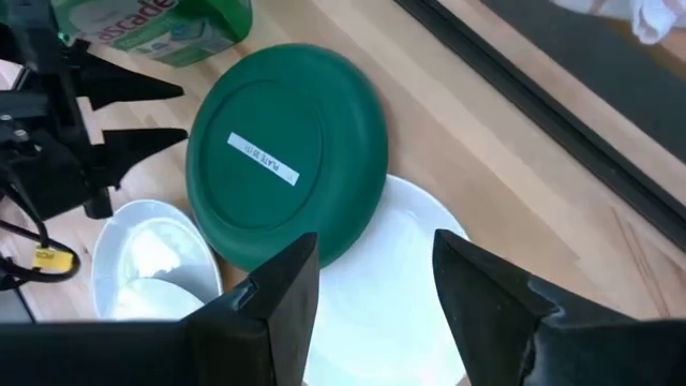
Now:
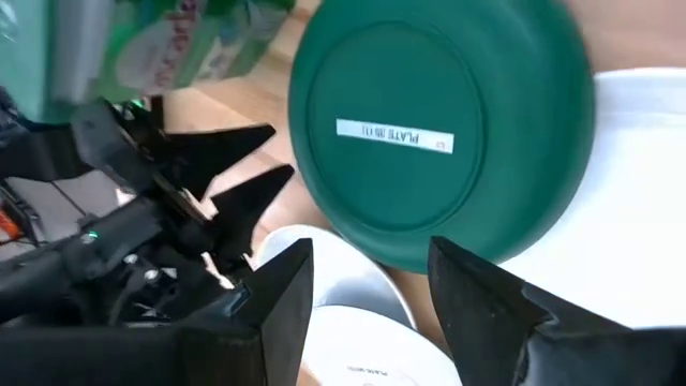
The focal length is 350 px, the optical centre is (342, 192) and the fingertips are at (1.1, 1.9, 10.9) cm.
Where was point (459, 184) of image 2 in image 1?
[291, 207]
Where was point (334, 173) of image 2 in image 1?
[212, 169]
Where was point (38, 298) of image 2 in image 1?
out of view
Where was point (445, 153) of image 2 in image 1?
[290, 184]
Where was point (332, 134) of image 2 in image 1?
[223, 140]
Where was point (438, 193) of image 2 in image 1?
[276, 209]
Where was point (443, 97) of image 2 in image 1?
[302, 147]
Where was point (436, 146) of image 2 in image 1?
[287, 177]
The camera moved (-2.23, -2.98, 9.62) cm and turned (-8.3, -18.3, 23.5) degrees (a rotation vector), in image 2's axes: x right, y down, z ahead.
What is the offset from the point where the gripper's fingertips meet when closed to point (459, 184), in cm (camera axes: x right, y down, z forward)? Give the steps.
In image 1: (291, 207)
Lens distortion: small
With the camera's turn undone = (291, 207) rotated by (8.3, 18.3, -23.5) degrees = (401, 153)
Shift in x = 401 - 459 = -58 px
Pixels from centre = 401 - 342 = 59 px
Depth = (focal length × move right - pixels from centre × move ahead) / shift = (350 × (-2.23) - 59 × 9.62) / (-58) = (-780.5 - 567.58) / (-58) = -1348.08 / (-58) = 23.2 cm
Right of the camera = (x - centre x) × depth / focal length = (459 - 342) × 23.2 / 350 = 7.8 cm
Down from the camera = (y - centre y) × depth / focal length = (184 - 192) × 23.2 / 350 = -0.5 cm
From the fingertips = (right, down, depth) - fingertips = (7.8, -0.5, 23.2) - (1.1, 1.9, 10.9) = (6.7, -2.4, 12.3) cm
Between the fingers? no
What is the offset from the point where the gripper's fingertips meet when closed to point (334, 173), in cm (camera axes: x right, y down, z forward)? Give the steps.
In image 1: (212, 169)
Lens distortion: small
With the camera's turn undone = (212, 169) rotated by (8.3, 18.3, -23.5) degrees = (317, 151)
Shift in y = 151 - 173 = -22 px
Pixels from centre = 151 - 192 = -41 px
Depth = (focal length × move down - pixels from centre × move ahead) / shift = (350 × (-2.98) - (-41) × 9.62) / (-22) = (-1043 - (-394.42)) / (-22) = -648.58 / (-22) = 29.5 cm
Right of the camera = (x - centre x) × depth / focal length = (334 - 342) × 29.5 / 350 = -0.7 cm
Down from the camera = (y - centre y) × depth / focal length = (173 - 192) × 29.5 / 350 = -1.6 cm
From the fingertips = (right, down, depth) - fingertips = (-0.7, -1.6, 29.5) - (1.1, 1.9, 10.9) = (-1.8, -3.5, 18.6) cm
Between the fingers? no
